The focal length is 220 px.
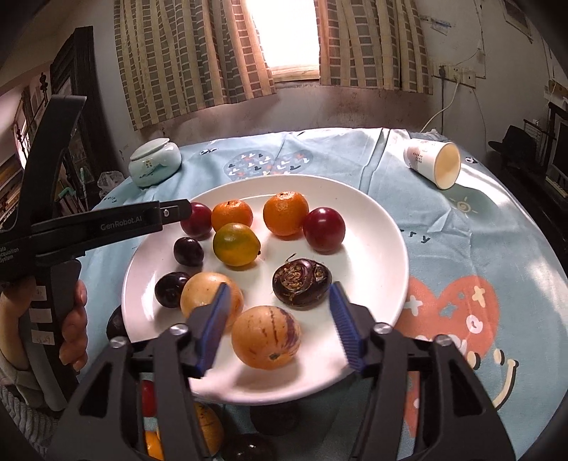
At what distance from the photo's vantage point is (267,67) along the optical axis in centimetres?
74.7

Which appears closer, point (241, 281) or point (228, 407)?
point (228, 407)

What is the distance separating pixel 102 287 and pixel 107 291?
1.6 centimetres

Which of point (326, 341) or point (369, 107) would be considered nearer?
point (326, 341)

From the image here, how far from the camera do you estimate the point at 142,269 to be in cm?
18.6

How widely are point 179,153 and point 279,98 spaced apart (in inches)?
24.68

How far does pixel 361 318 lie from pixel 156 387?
0.267ft

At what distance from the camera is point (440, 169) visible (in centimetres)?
24.2

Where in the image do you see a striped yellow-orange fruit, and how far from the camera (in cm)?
(266, 336), 9.8 cm

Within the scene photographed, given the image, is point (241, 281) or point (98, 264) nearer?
point (241, 281)

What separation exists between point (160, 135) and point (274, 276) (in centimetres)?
132.2

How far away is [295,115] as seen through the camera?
905 millimetres

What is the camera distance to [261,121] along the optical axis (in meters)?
0.955

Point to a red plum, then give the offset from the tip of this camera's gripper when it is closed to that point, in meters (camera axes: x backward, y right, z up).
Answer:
(196, 220), offset (-0.094, -0.093, 0.049)

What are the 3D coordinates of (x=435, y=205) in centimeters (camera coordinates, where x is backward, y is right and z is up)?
(-22.8, 19.8, 3.4)

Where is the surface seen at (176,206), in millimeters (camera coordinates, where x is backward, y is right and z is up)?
(-167, -88, 21)

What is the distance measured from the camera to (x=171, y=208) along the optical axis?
16.0 centimetres

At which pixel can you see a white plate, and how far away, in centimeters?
(386, 227), 18.0 centimeters

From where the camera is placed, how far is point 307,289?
147mm

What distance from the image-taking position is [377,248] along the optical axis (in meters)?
0.178
